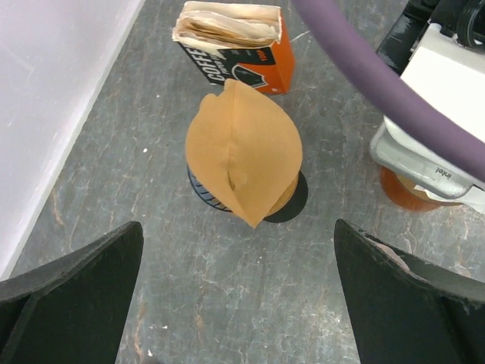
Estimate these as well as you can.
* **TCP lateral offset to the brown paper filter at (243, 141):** Right 0.6 centimeters.
